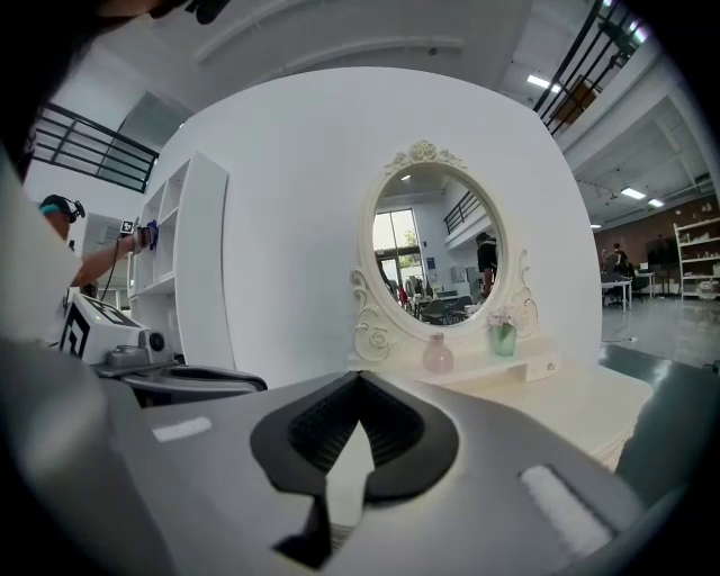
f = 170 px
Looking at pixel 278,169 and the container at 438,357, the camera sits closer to the container at 438,357.
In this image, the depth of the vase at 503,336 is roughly 0.40 metres.
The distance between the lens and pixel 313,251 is 0.61 metres.
